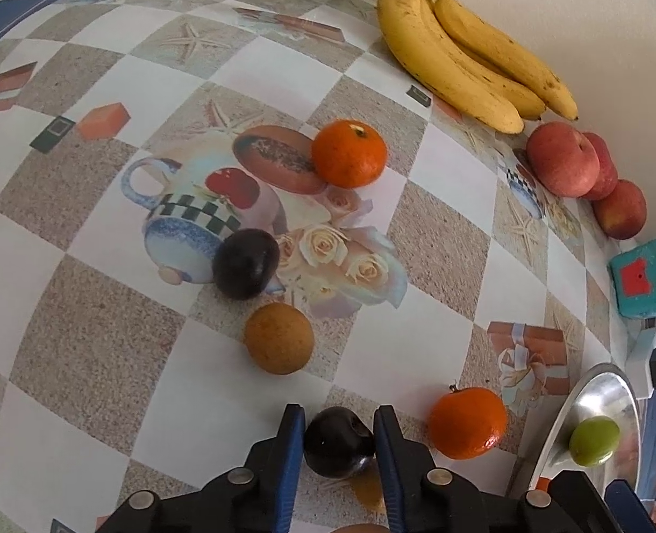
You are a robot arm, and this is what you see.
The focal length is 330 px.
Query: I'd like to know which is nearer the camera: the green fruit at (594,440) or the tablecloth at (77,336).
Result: The tablecloth.
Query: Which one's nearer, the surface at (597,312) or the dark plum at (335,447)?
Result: The dark plum at (335,447).
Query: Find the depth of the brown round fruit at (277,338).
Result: 0.109 m.
